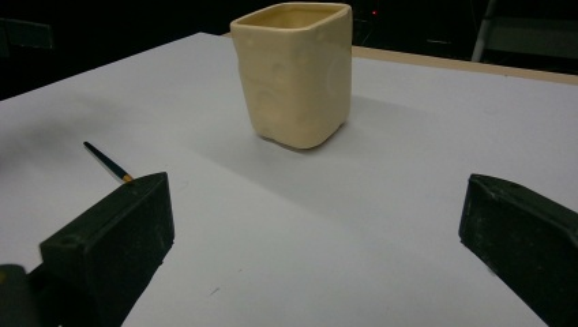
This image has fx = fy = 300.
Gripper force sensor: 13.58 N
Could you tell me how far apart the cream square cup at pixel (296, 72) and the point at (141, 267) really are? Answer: Approximately 7.3in.
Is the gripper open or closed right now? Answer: The gripper is open, with its two jaws wide apart.
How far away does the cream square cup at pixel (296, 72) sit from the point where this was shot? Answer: Its depth is about 8.9in.
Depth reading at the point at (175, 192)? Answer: 10.0in or so.
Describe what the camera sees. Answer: A squarish, cream-coloured cup stands on a white surface, beyond the two dark jaws of a gripper. A thin, dark stick-like object with an orange-brown part near its end lies to the left, by the left jaw. The background behind the table is mostly dark.
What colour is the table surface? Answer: White
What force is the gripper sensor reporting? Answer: 13.58 N
